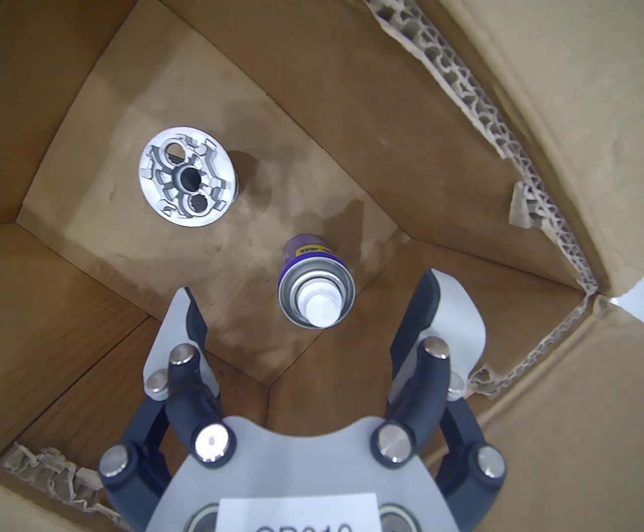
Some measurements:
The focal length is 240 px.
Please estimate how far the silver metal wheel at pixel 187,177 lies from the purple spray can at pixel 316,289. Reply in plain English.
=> approx 11.0cm
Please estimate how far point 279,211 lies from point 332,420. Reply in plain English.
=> approx 16.6cm
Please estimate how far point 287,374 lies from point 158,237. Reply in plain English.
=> approx 17.9cm
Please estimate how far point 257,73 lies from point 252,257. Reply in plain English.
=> approx 14.2cm
